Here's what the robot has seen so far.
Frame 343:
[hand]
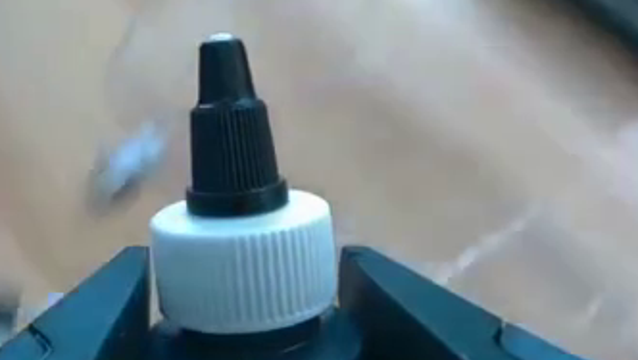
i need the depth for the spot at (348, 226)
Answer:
34.4 centimeters
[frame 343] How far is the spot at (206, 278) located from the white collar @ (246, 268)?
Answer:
0.6 centimeters
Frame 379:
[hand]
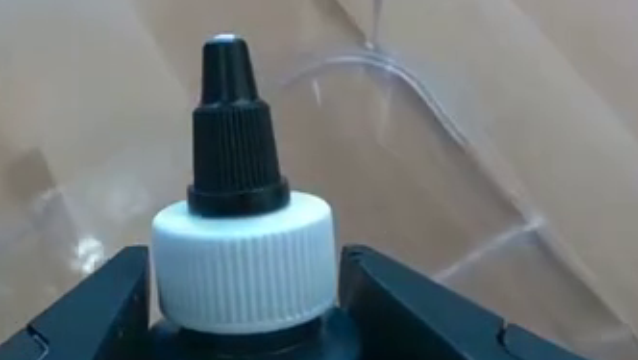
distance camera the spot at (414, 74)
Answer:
17.1 centimeters
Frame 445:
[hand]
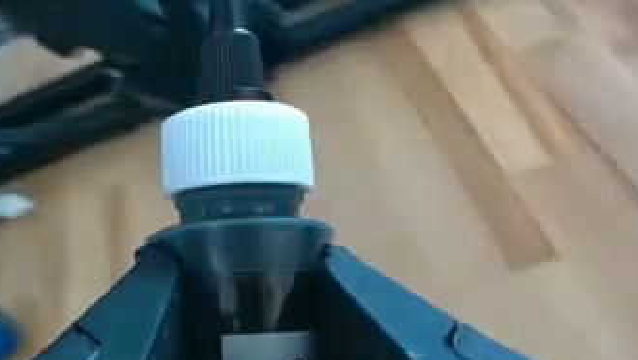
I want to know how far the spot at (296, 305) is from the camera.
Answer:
9.6 centimeters
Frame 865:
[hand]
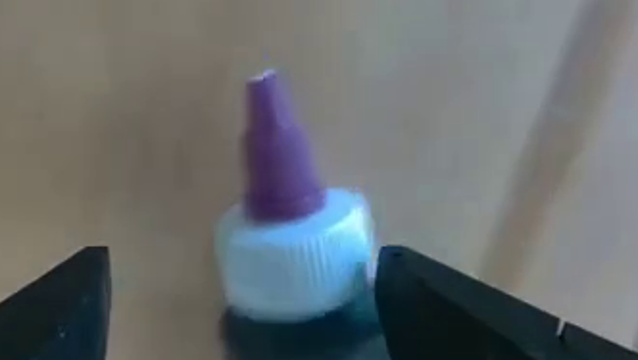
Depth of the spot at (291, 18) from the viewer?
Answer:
12.3 centimeters
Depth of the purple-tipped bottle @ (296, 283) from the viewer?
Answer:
10.6 centimeters
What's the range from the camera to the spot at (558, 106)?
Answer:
14.3 centimeters
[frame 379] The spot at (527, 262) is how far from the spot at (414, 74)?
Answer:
5.4 centimeters
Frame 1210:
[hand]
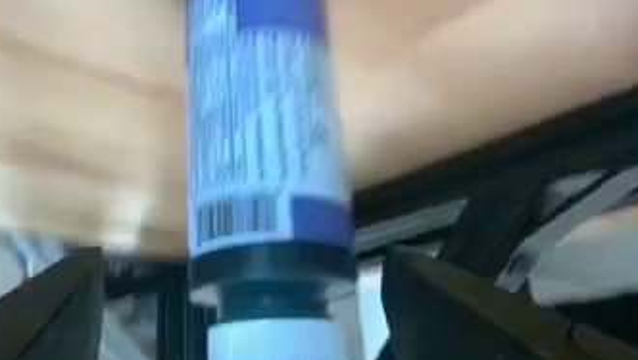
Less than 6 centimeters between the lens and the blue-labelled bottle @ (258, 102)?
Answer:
no
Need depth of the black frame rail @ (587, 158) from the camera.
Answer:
23.9 centimeters
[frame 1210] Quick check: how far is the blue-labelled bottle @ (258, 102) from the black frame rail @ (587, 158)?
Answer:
14.9 centimeters
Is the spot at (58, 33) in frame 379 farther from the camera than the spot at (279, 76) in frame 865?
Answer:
yes
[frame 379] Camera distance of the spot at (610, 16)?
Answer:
17.5 centimeters
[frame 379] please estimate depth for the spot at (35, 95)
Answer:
17.2 centimeters
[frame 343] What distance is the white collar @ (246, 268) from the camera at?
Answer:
8.6 centimeters
